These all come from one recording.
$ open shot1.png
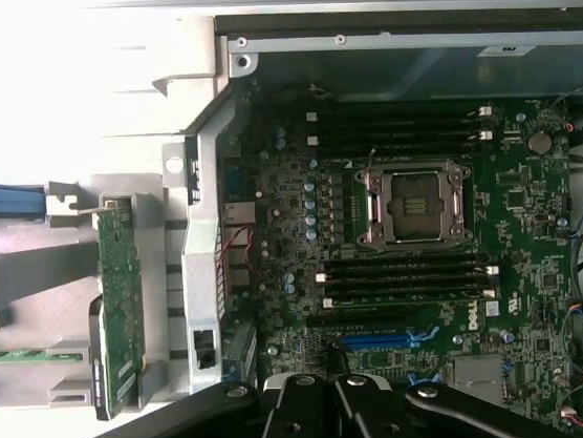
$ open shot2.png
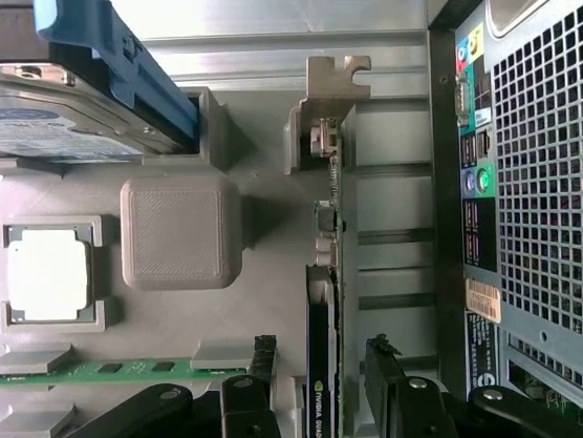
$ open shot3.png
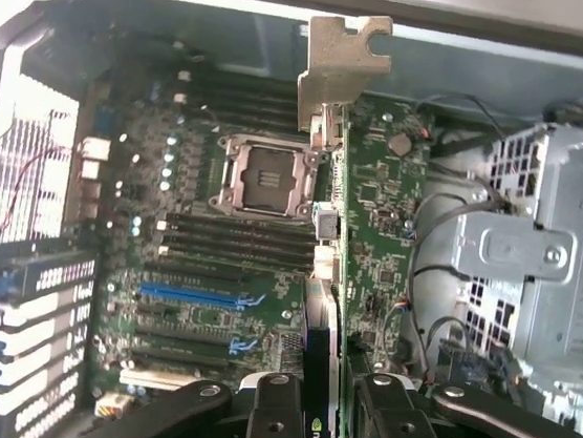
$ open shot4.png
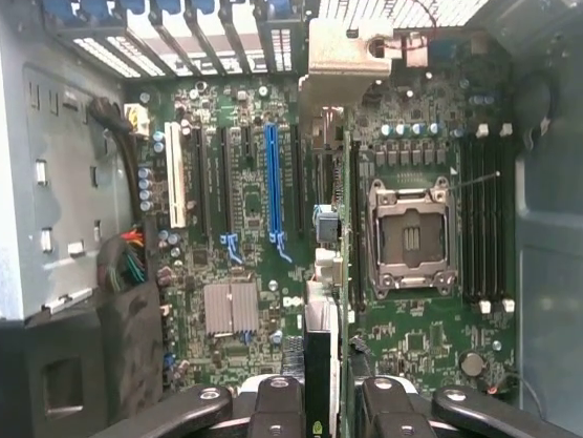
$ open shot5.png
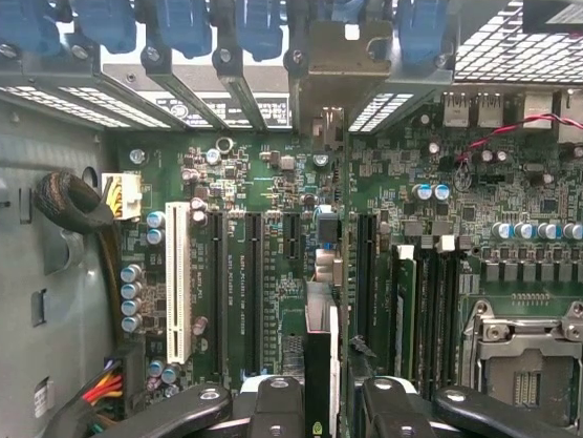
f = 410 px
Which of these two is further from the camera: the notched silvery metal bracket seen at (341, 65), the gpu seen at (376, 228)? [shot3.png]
the gpu
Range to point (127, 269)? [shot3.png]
38.6 centimetres
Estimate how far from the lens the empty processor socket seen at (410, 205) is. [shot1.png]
35.7 centimetres
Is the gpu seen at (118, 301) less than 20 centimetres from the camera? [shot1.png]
no
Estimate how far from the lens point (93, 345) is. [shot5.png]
21.6 centimetres
